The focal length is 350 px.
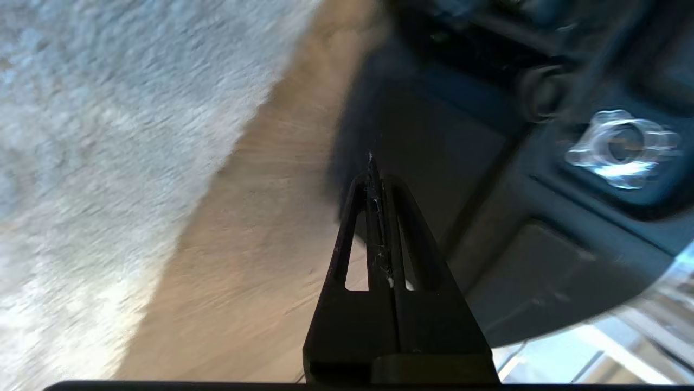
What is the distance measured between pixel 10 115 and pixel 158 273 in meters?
0.150

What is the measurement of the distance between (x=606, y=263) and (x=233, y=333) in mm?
398

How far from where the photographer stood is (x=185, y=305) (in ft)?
1.035

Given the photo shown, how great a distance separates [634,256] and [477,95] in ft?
0.438

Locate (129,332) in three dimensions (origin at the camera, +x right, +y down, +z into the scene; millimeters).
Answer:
(-172, 104, 272)

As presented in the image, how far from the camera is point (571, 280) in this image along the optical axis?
0.176 m

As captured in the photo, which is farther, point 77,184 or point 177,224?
point 177,224

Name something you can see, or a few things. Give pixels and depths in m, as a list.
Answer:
- rug (108, 136): 0.177 m

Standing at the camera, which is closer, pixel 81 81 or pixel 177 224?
pixel 81 81

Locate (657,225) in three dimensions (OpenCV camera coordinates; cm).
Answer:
(13.5, 1.1, 15.2)

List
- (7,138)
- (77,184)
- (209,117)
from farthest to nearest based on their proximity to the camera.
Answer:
(209,117)
(77,184)
(7,138)

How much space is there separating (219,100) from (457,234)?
0.181 m

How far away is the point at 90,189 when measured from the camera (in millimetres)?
184

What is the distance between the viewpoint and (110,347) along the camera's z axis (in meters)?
0.265

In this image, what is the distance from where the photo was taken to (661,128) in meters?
0.161

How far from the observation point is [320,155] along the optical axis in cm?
35.5

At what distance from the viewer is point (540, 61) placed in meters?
0.194

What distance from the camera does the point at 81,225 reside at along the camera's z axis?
191 mm
